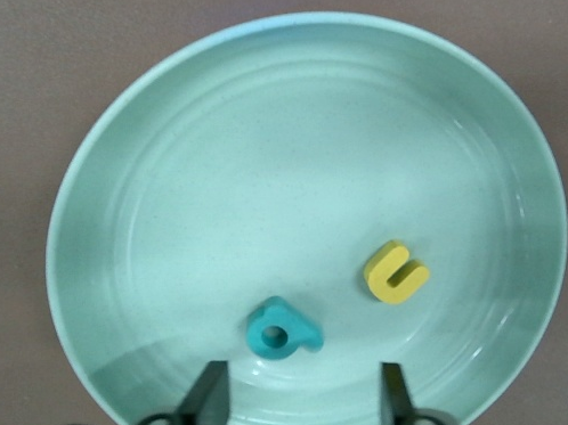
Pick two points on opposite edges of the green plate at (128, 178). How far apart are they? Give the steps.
Physical size ≈ 19.2 cm
Edges: (71, 365), (539, 128)
Size in pixels = sqrt((539 - 71)^2 + (365 - 128)^2) = 525 px
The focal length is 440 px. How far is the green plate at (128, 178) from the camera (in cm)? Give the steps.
Depth = focal length * physical size / size in pixels = 440 * 19.2 / 525 = 16.1 cm
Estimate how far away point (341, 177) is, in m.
0.177
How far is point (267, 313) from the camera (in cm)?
18.6
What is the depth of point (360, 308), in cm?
20.0
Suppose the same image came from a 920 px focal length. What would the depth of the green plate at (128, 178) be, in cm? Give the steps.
Depth = focal length * physical size / size in pixels = 920 * 19.2 / 525 = 33.6 cm
